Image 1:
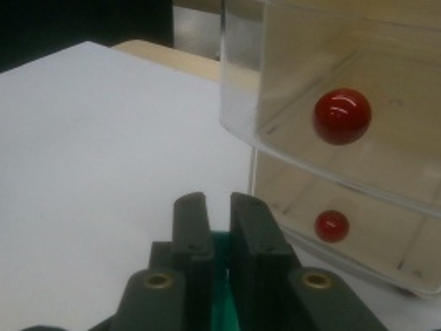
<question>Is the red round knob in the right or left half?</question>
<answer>right</answer>
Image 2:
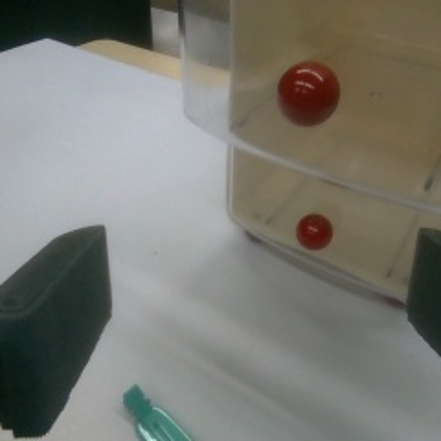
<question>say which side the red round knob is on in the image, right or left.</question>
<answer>right</answer>
